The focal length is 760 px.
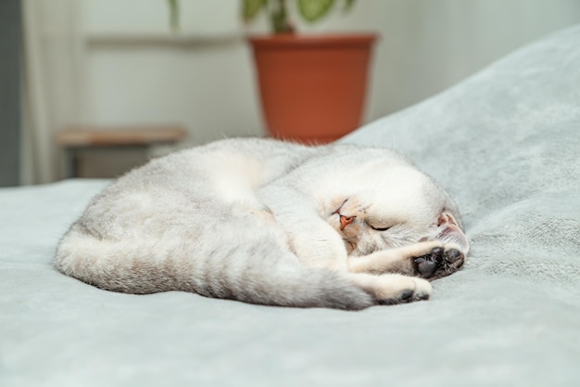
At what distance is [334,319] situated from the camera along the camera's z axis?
39.9 inches

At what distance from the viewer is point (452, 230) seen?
1.43 metres

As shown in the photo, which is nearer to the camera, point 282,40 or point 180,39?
point 282,40

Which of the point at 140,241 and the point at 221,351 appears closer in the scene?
the point at 221,351

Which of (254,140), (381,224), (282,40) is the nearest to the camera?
(381,224)

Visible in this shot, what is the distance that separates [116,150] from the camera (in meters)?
4.11

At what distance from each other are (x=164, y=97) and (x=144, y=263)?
335cm

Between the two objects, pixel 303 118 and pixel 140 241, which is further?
pixel 303 118

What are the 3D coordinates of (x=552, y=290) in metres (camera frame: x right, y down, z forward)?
(0.40, 0.15, 1.17)

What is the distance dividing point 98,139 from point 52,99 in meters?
0.51

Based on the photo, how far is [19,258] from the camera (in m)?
1.53

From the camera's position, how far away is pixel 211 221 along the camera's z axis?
1280mm

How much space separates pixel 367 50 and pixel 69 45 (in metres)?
1.62

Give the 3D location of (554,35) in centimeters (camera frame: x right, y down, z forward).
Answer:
(72, -43, 206)

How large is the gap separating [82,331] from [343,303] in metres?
0.36

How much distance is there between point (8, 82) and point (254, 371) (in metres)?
3.11

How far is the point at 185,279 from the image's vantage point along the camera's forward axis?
3.87 feet

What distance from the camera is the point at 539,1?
10.5ft

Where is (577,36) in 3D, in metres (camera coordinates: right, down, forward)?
(0.74, -0.40, 1.96)

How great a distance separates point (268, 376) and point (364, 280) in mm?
347

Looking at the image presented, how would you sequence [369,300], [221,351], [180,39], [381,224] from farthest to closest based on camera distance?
[180,39] > [381,224] > [369,300] > [221,351]

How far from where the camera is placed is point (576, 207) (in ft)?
4.64

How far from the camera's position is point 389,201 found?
1473mm
